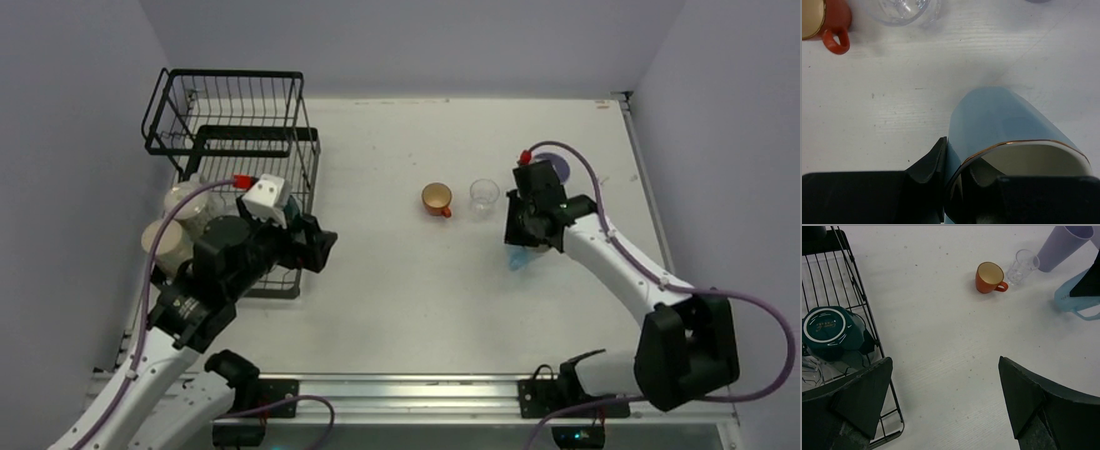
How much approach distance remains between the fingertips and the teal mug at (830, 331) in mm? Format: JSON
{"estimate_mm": 70}

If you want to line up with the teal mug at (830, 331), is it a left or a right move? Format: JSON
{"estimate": "left"}

